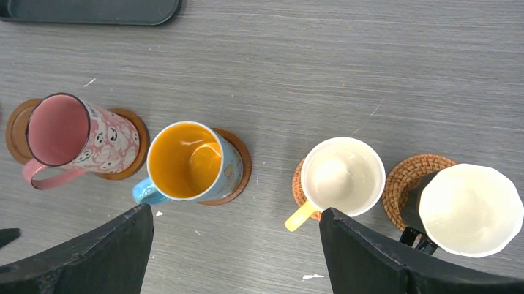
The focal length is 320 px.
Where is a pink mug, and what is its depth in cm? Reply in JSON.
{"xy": [105, 139], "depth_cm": 38.2}
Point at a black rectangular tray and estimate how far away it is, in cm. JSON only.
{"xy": [126, 9], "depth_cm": 49.8}
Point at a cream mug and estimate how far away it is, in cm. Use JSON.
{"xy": [343, 174], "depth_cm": 33.4}
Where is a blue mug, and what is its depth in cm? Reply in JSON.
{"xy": [195, 164], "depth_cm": 43.9}
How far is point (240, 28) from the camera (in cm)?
46.1
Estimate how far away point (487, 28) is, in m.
0.397
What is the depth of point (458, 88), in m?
0.399
